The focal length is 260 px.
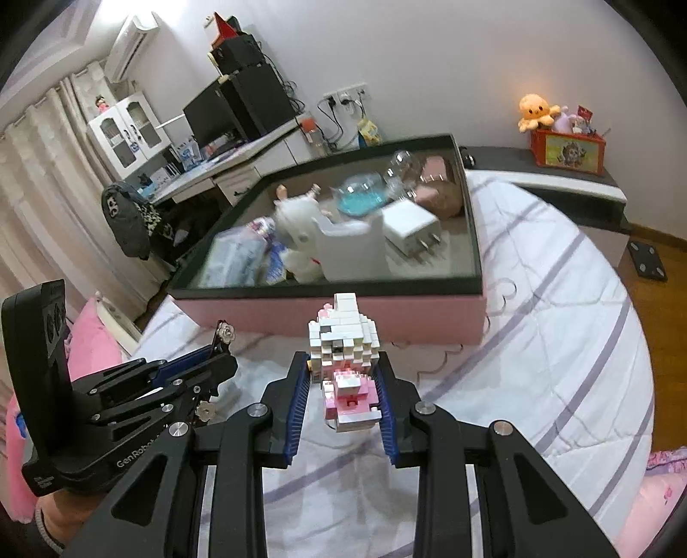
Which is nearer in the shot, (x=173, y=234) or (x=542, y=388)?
(x=542, y=388)

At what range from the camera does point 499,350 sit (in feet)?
0.452

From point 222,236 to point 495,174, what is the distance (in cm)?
94.8

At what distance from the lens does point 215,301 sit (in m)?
0.205

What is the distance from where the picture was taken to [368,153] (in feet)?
0.975

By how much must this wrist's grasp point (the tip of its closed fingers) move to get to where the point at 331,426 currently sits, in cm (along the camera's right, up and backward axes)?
(-0.5, -4.4, -1.9)

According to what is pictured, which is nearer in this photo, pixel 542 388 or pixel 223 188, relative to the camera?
pixel 542 388

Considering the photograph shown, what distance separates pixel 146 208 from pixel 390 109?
1.720 m

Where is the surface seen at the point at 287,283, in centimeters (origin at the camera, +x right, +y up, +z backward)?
(-3.1, 0.6, -16.0)

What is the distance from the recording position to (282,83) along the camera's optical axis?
3.488 ft

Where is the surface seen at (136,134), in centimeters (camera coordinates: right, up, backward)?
(-172.6, 136.7, -145.2)

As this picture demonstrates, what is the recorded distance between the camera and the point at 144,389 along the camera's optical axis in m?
0.147

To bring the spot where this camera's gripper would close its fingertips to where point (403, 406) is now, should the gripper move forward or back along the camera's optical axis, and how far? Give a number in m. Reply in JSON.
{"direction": "back", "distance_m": 0.047}

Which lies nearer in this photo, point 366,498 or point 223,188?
point 366,498

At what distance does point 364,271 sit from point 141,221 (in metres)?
1.788

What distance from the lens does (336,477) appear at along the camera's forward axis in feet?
0.412

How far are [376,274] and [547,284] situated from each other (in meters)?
0.132

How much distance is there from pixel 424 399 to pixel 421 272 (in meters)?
0.099

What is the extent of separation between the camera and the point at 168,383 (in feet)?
0.485

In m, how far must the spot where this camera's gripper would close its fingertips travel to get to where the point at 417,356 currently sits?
0.058

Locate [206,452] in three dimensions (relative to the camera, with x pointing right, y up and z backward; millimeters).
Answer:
(-40, -48, -62)

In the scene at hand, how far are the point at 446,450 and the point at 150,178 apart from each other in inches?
105.31

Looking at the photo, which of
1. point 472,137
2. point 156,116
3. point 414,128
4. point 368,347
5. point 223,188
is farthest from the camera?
point 156,116

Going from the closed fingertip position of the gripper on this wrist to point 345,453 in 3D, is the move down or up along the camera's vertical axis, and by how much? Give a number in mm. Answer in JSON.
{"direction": "down", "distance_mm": 56}

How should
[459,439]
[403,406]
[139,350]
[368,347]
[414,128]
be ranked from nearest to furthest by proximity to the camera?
1. [459,439]
2. [403,406]
3. [368,347]
4. [139,350]
5. [414,128]

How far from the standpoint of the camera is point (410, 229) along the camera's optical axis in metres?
0.203

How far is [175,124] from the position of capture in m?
1.580
